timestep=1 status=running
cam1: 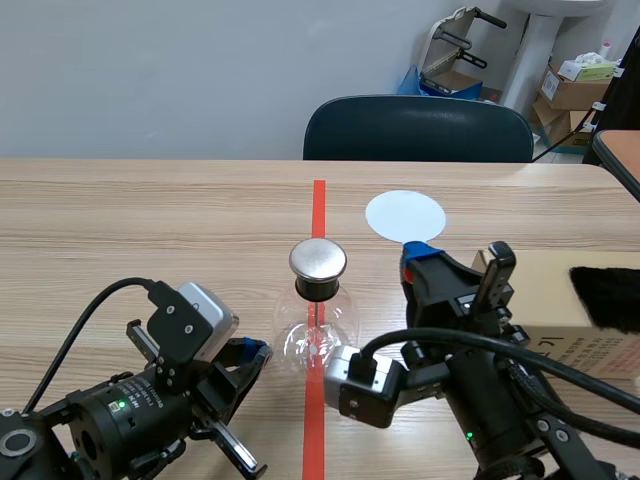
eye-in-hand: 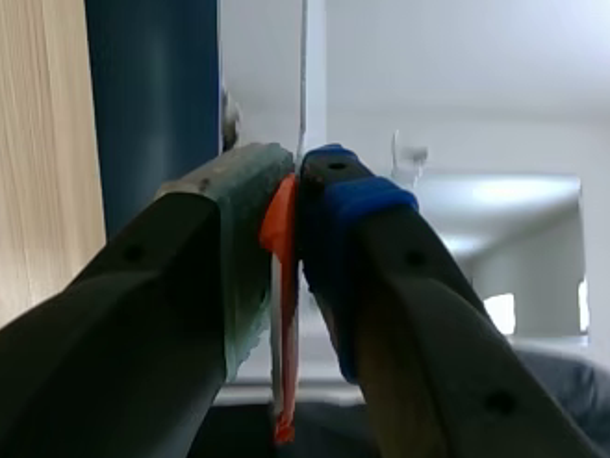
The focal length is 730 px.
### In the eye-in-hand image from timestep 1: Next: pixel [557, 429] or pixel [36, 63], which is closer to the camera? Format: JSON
{"answer": "pixel [557, 429]"}

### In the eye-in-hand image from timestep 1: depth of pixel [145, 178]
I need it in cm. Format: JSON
{"answer_cm": 60.4}

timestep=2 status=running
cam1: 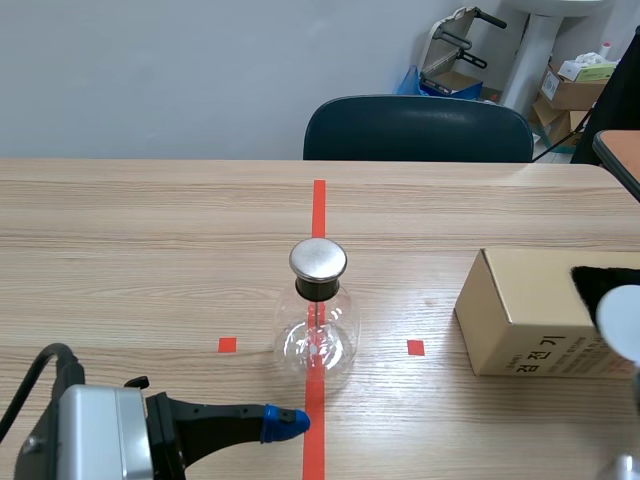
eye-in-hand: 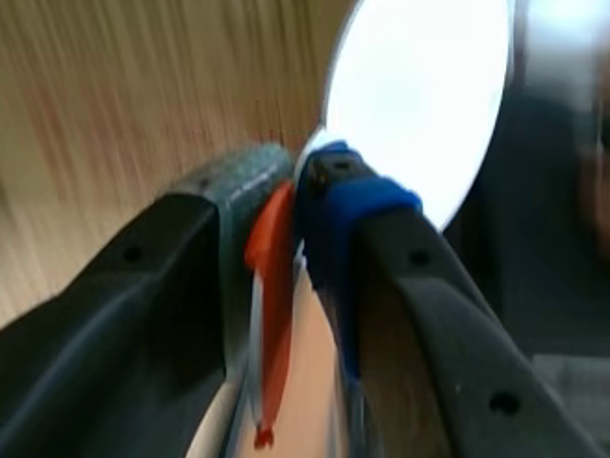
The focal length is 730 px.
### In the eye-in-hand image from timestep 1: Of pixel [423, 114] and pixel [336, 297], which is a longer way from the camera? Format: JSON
{"answer": "pixel [423, 114]"}

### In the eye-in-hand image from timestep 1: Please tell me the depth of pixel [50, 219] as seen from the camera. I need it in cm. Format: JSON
{"answer_cm": 46.4}

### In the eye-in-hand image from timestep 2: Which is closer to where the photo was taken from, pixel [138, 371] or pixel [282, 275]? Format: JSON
{"answer": "pixel [138, 371]"}

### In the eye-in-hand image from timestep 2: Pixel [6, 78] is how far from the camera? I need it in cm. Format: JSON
{"answer_cm": 16.3}

